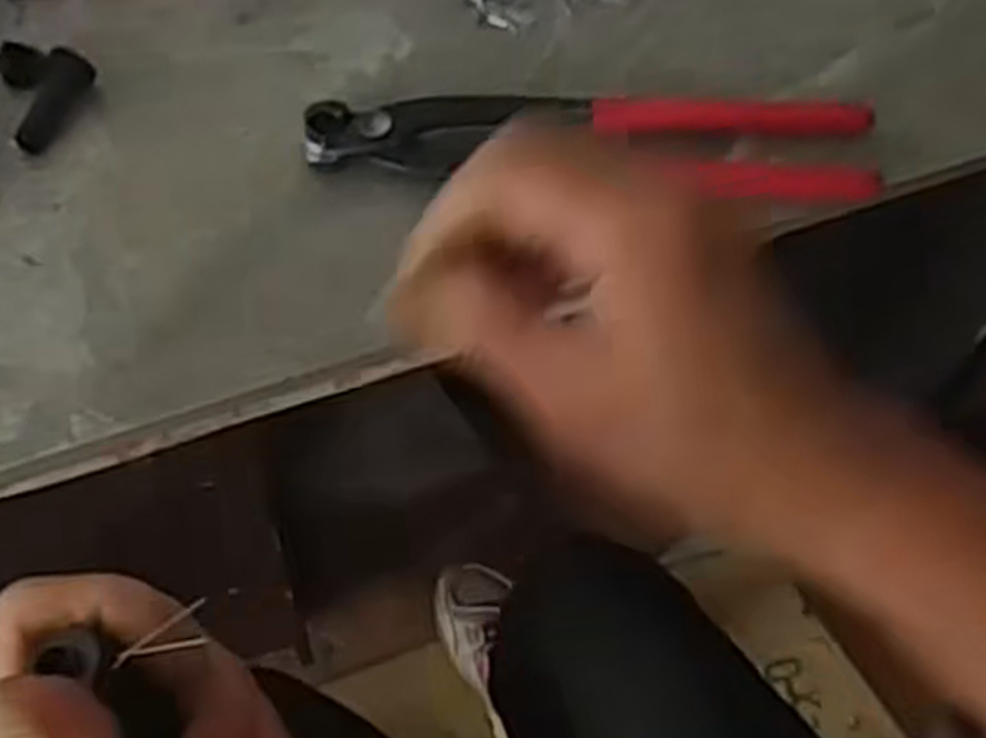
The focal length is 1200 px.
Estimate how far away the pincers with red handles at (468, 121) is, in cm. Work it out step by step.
Opposite edges: (307, 164), (878, 172)
Actual size ≈ 19.9 cm
Size in the image = √((878 - 307)² + (172 - 164)²) = 571 px
Depth = focal length × actual size / size in the image = 1200 × 19.9 / 571 = 41.8 cm
